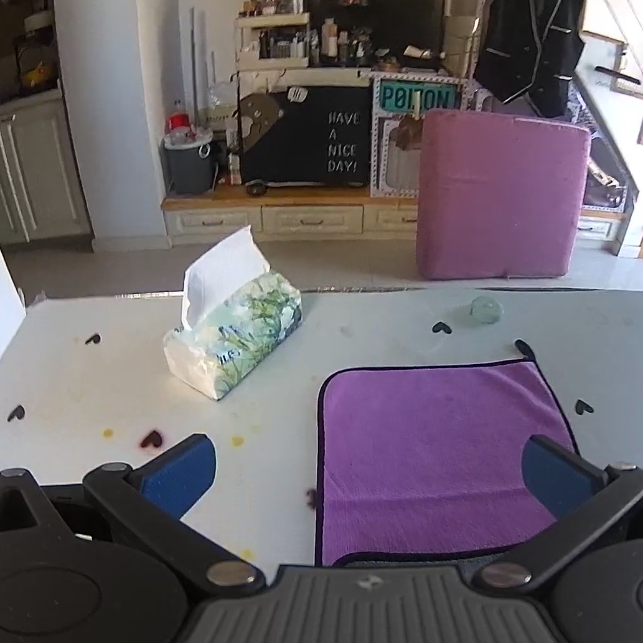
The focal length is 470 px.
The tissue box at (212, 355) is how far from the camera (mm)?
~496 millimeters.
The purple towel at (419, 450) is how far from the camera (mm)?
~485 millimeters.
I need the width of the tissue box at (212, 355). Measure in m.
~0.08 meters.
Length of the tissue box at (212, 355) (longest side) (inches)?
~7 inches.
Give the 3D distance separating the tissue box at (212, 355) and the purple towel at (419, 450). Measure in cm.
~25 centimeters.
